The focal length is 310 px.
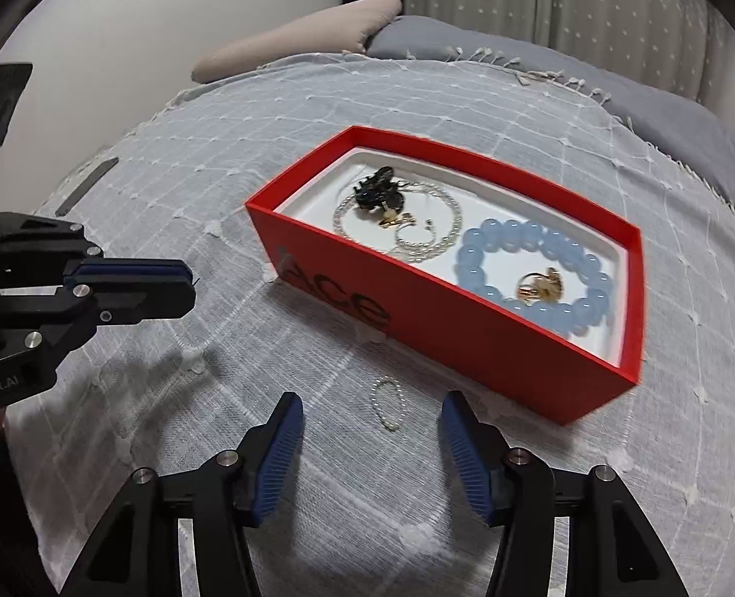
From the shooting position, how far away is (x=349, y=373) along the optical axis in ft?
0.458

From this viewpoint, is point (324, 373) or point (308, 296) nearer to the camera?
point (324, 373)

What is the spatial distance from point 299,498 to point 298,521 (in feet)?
0.034

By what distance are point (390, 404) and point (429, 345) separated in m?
0.031

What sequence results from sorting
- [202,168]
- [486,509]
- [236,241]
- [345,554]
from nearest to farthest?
1. [486,509]
2. [345,554]
3. [236,241]
4. [202,168]

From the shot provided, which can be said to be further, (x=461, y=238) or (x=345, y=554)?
(x=461, y=238)

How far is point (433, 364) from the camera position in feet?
0.456

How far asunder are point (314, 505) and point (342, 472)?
0.019 m

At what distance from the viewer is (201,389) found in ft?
0.446

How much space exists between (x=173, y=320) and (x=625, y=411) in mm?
263

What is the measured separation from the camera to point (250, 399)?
133 mm

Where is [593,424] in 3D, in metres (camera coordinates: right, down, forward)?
(0.109, 0.059, 0.109)

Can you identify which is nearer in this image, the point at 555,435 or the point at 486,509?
the point at 486,509

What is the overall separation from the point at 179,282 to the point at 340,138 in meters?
0.125

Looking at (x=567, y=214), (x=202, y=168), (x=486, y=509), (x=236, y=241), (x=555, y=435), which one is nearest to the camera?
(x=486, y=509)

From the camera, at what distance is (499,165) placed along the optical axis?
140 millimetres

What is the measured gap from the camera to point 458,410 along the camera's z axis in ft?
0.332

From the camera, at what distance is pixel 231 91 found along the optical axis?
536 millimetres

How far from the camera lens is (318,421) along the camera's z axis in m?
0.125

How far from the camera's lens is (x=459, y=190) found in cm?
15.6

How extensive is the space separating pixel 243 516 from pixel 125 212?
1.188ft

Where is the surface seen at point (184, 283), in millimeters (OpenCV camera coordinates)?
(-71, -7, 105)

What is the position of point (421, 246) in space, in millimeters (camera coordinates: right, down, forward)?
(24, -24, 136)
